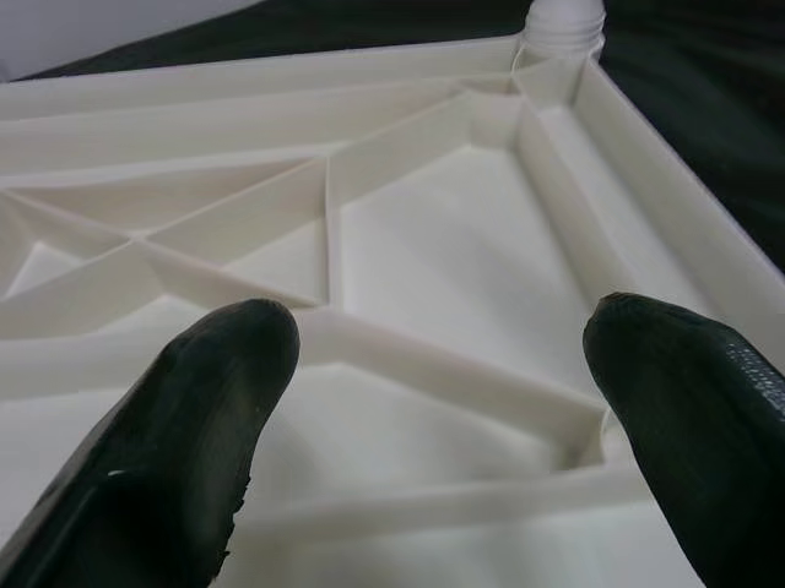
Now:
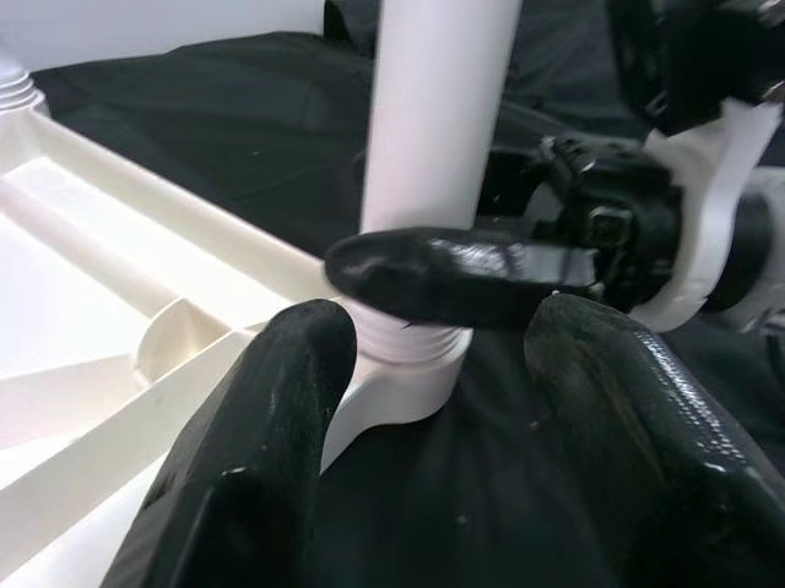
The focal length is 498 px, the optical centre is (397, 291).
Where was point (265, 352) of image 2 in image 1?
on the gripper
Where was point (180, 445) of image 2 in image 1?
on the gripper
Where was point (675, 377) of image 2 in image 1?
on the gripper
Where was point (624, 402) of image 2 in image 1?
on the gripper
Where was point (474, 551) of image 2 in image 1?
out of view
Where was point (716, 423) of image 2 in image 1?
on the gripper
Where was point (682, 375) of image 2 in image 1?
on the gripper
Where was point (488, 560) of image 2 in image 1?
out of view
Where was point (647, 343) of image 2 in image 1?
on the gripper
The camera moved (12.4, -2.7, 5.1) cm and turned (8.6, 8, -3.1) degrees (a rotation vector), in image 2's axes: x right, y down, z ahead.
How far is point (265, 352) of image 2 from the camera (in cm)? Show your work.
Same point in image 1: it moves with the camera, so can't triangulate
Estimated depth ≈ 7.4 cm
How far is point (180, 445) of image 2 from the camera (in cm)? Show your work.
Same point in image 1: it moves with the camera, so can't triangulate
Estimated depth ≈ 6.5 cm
